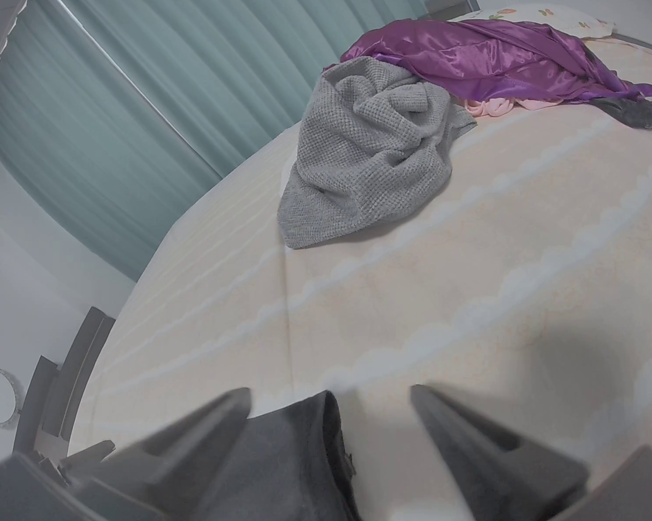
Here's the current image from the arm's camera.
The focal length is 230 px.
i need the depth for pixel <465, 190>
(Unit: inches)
6.1 in.
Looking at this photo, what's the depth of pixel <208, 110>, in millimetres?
1122 mm.
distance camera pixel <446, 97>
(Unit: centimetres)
18.6 cm.
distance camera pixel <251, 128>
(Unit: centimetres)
123.3 cm.
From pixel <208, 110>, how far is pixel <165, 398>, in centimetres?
148.8 cm.
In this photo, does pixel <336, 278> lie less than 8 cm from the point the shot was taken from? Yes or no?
No.
